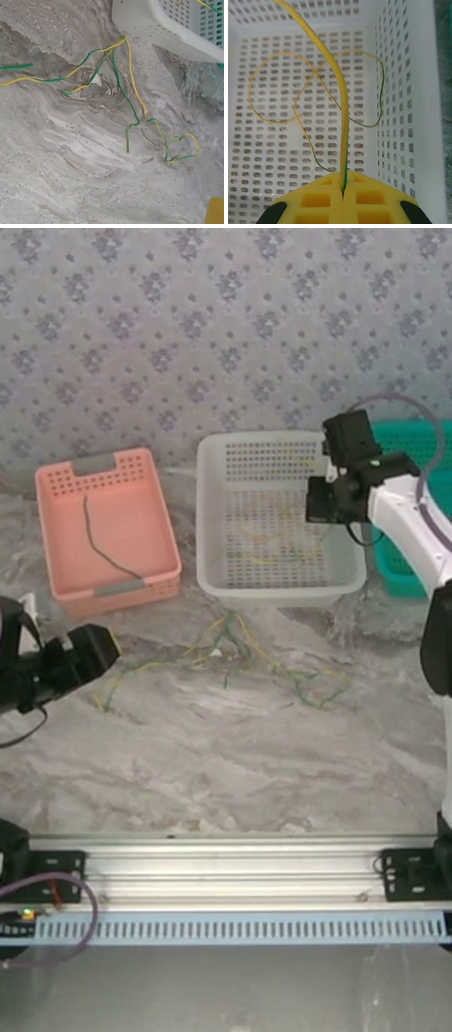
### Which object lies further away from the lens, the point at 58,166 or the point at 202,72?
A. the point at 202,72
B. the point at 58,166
A

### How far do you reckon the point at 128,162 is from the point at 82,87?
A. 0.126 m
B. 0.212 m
A

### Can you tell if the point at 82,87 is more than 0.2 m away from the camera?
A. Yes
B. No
A

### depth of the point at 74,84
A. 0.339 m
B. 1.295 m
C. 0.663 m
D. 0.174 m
A

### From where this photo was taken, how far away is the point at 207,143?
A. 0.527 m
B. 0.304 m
A

